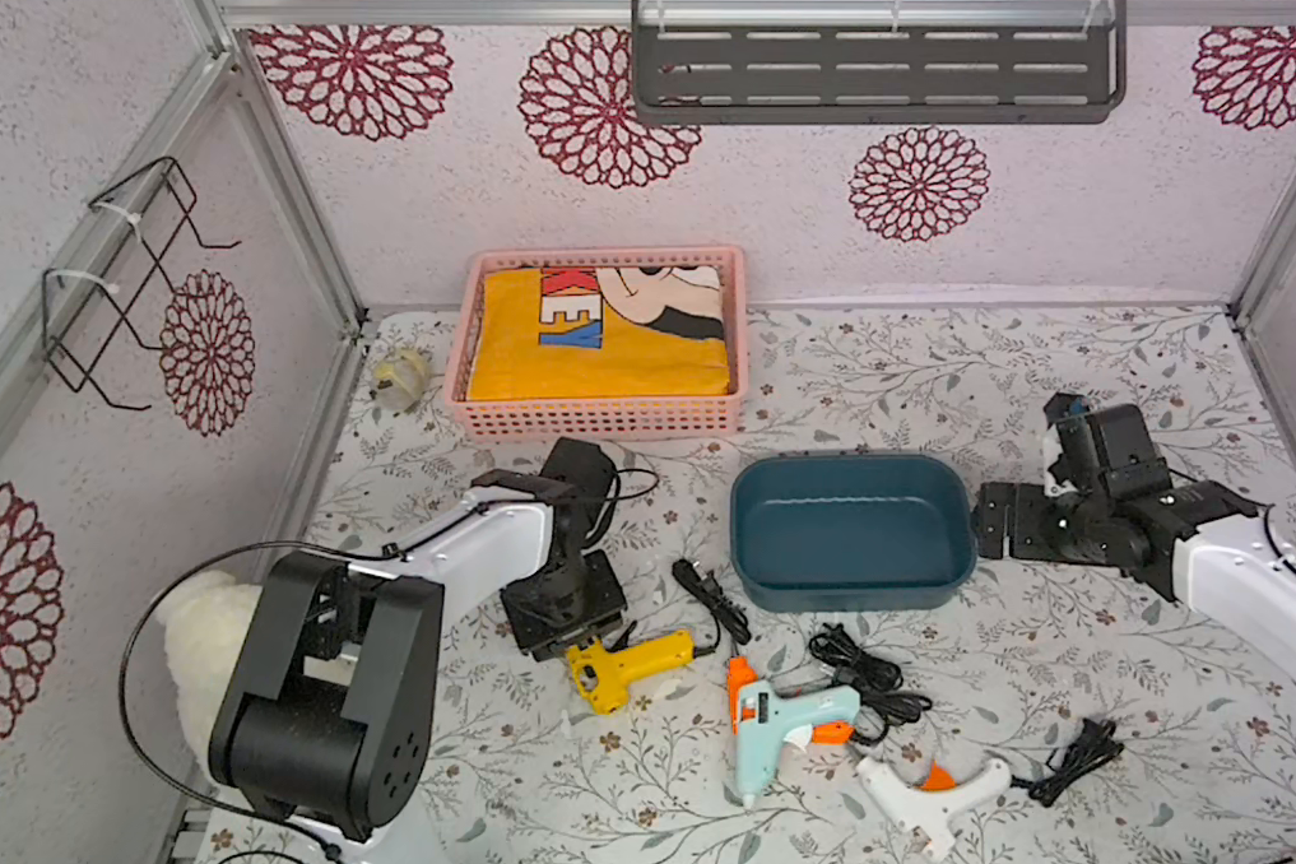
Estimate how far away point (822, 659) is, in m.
0.92
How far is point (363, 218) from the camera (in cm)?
116.6
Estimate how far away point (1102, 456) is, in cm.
70.7
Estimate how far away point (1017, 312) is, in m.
1.24
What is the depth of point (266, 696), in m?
0.48
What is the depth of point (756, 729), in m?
0.85
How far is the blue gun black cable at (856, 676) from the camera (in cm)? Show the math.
Endpoints: (816, 628), (896, 724)
Physical size: about 11.6 cm
Size in pixels = sqrt((896 - 816)^2 + (724 - 628)^2) = 125 px
Focal length: about 950 px
Distance = focal length * physical size / size in pixels = 950 * 11.6 / 125 = 88.2 cm
